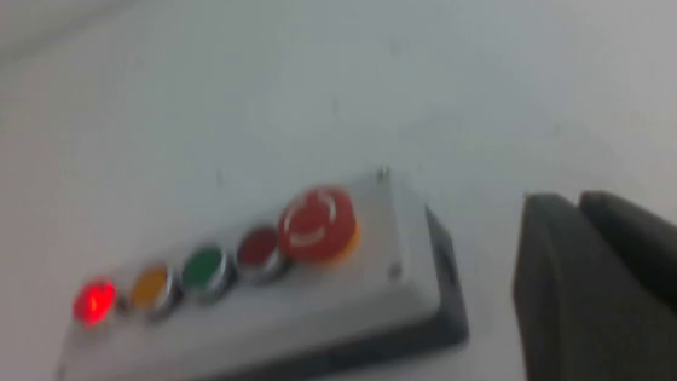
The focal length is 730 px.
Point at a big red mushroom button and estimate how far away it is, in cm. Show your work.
Location: (318, 223)
Opposite edges: (279, 226), (357, 226)
Size in the image = 357 − 279 = 78 px
Physical size ≈ 3.6 cm
Distance from the camera = focal length × physical size / size in the image = 730 × 3.6 / 78 = 33.7 cm
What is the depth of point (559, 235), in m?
0.09
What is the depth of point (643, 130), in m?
0.37
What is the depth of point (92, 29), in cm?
93.8
